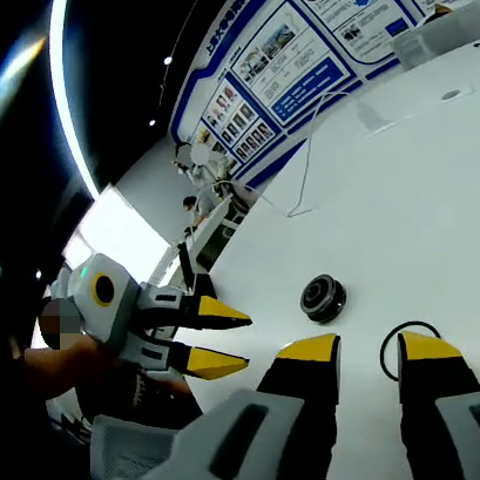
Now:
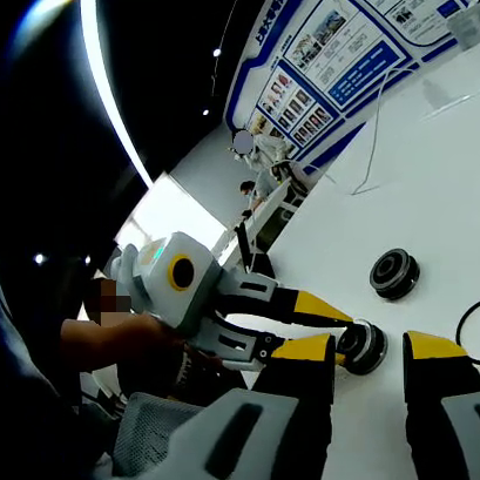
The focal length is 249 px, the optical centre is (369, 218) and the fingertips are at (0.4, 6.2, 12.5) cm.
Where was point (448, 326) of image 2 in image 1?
[374, 347]
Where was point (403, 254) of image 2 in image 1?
[329, 280]
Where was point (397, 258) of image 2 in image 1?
[323, 284]
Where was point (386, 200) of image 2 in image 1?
[317, 224]
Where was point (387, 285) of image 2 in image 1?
[316, 309]
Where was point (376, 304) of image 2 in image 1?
[309, 326]
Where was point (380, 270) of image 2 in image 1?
[309, 295]
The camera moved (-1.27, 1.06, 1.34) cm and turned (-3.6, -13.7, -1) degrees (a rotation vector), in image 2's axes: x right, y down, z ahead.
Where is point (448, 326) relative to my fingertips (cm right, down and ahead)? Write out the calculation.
In image 1: (374, 347)
Lens distortion: too large to triangulate
Depth: about 14.7 cm
Right of the camera: about 5.2 cm
Down from the camera: about 7.2 cm
From the fingertips = (right, down, depth) - fingertips = (5.2, 7.2, 14.7) - (0.4, 6.2, 12.5) = (4.8, 1.0, 2.2) cm
Between the fingers? no
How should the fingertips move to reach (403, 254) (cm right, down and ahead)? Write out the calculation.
In image 1: (329, 280)
Lens distortion: too large to triangulate
Depth: about 20.5 cm
Right of the camera = (x - centre x) * depth / focal length = (403 - 369) * 20.5 / 249 = 2.8 cm
Down from the camera = (y - centre y) * depth / focal length = (254 - 218) * 20.5 / 249 = 3.0 cm
From the fingertips = (right, down, depth) - fingertips = (2.8, 3.0, 20.5) - (0.4, 6.2, 12.5) = (2.4, -3.2, 8.0) cm
Between the fingers? no
